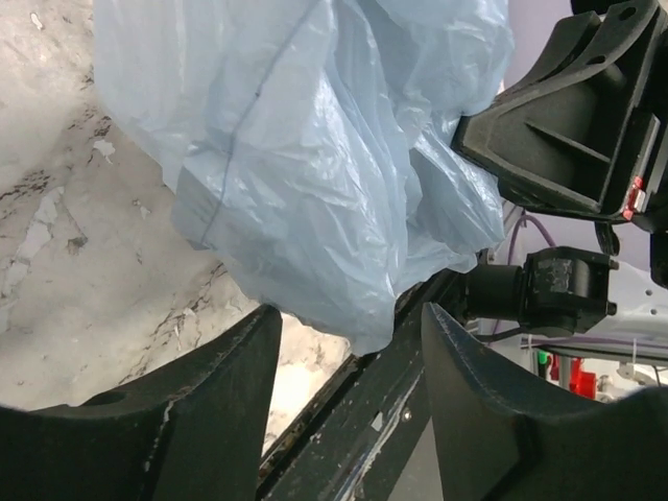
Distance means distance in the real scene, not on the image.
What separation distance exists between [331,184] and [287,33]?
3.8 centimetres

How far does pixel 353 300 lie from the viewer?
13.1cm

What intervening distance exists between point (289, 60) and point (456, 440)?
0.312 ft

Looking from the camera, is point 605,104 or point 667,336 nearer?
point 605,104

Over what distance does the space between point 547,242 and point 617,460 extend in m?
0.71

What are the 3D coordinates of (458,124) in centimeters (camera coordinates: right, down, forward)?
(4.8, -4.9, 17.2)

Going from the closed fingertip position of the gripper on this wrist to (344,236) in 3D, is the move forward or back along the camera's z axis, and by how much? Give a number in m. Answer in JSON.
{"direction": "back", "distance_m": 0.024}

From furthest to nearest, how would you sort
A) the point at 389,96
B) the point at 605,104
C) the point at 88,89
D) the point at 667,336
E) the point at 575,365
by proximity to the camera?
the point at 575,365, the point at 667,336, the point at 605,104, the point at 88,89, the point at 389,96

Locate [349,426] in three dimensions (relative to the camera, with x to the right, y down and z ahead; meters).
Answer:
(0.011, 0.128, 0.326)

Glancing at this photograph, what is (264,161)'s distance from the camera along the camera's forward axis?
4.66 inches

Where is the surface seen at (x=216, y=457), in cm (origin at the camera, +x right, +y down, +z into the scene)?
(-2.1, 3.8, 8.3)

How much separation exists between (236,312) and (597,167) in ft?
0.61

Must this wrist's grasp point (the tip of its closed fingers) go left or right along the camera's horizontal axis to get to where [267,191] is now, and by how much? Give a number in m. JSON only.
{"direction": "left", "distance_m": 0.023}

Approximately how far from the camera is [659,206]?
0.794ft

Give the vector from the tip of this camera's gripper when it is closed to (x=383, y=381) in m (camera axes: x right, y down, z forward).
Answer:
(0.036, 0.087, 0.219)

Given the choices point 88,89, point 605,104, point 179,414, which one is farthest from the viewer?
point 605,104

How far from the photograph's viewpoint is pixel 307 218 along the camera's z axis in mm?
123

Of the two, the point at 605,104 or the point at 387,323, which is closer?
the point at 387,323

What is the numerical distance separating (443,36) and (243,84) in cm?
6.5

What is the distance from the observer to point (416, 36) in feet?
0.45

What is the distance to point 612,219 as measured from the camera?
19.9 centimetres

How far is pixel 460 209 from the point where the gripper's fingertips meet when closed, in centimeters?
6.7

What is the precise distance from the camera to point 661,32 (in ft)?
0.64

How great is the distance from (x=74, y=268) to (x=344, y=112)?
0.11 metres

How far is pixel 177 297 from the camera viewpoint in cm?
20.5

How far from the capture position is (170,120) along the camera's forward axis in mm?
120

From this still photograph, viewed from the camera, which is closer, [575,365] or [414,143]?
[414,143]
